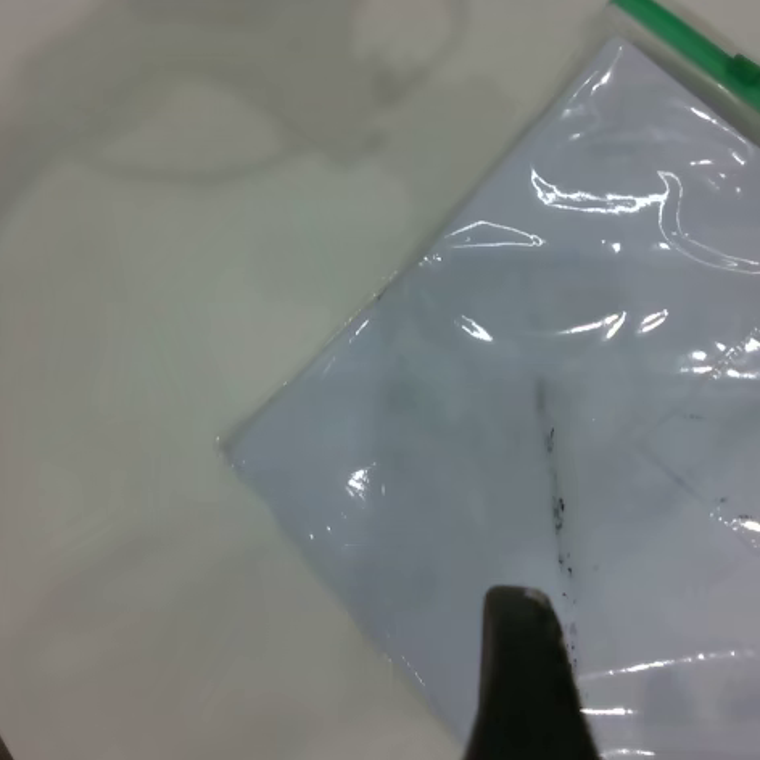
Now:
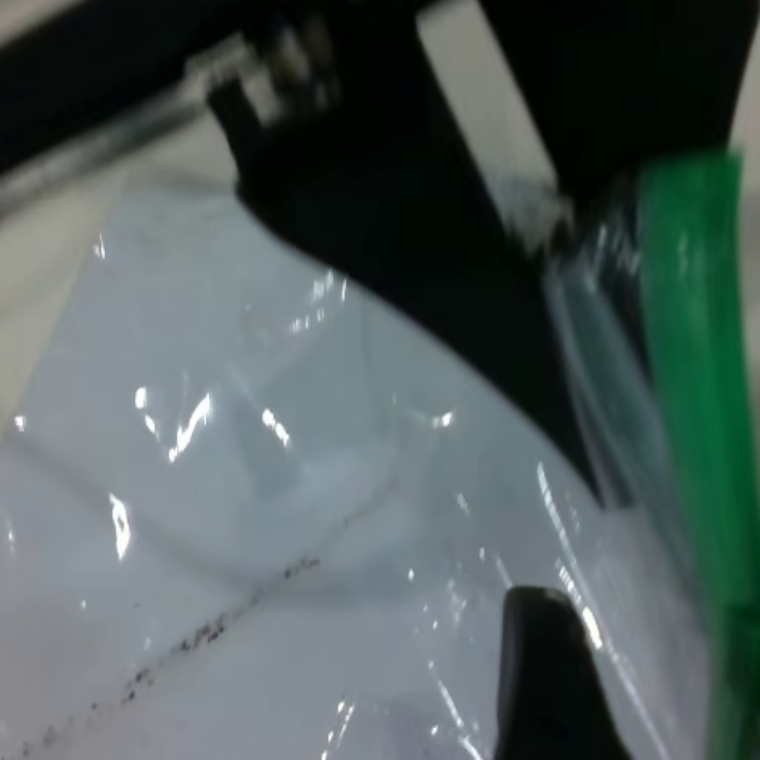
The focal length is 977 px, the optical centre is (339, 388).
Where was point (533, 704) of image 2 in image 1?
on the gripper
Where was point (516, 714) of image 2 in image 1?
on the gripper
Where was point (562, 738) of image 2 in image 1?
on the gripper
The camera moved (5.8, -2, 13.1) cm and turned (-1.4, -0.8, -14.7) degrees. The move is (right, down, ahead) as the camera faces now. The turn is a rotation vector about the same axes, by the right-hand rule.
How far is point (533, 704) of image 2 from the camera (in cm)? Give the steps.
Match in image 1: it moves with the camera, so can't triangulate
Estimated depth ≈ 9.5 cm
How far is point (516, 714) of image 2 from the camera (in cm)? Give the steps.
Match in image 1: it moves with the camera, so can't triangulate
Estimated depth ≈ 9.4 cm
